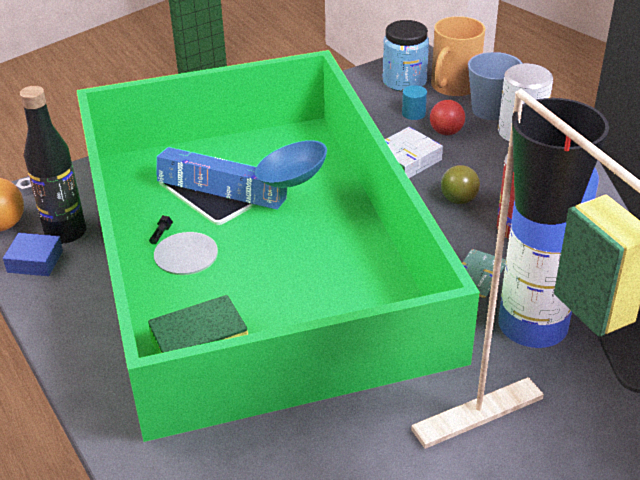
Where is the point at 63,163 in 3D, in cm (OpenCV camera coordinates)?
(-34.6, -10.3, 129.2)

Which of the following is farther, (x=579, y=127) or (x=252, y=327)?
(x=252, y=327)

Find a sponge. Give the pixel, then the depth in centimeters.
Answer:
(600, 265), 73.9 centimeters

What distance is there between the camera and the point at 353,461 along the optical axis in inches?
41.76

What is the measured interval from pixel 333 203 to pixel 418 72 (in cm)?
35.5

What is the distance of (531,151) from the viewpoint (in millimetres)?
814

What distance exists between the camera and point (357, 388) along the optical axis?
1.136 metres

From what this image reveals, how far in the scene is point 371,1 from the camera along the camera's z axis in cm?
329.8

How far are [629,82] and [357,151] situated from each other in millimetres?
405

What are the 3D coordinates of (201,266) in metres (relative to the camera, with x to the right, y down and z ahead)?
(-0.162, 0.036, 1.309)

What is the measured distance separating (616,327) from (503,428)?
351 millimetres

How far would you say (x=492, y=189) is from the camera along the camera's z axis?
1.443m

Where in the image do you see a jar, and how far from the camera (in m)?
[405, 54], 1.614 m

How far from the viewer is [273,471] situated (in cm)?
105.3

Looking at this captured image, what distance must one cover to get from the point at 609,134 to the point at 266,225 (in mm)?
494

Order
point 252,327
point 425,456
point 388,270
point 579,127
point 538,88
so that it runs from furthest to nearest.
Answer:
point 538,88
point 388,270
point 252,327
point 425,456
point 579,127

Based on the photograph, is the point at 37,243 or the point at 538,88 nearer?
the point at 37,243

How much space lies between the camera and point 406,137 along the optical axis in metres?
1.506

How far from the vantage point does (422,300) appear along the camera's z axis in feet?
3.556
